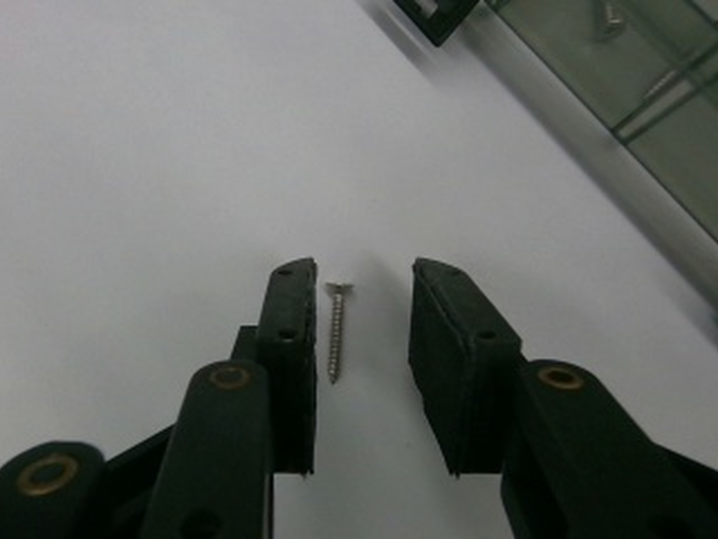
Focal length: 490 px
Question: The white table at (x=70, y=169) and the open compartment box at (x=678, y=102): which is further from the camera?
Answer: The white table is farther.

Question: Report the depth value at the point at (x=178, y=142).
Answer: The point at (x=178, y=142) sits about 12.8 centimeters away.

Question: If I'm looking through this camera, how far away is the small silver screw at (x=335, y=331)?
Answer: 12.0 centimeters.

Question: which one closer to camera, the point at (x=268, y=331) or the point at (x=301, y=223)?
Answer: The closer one is the point at (x=268, y=331).

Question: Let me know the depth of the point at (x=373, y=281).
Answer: About 12.4 centimeters from the camera.

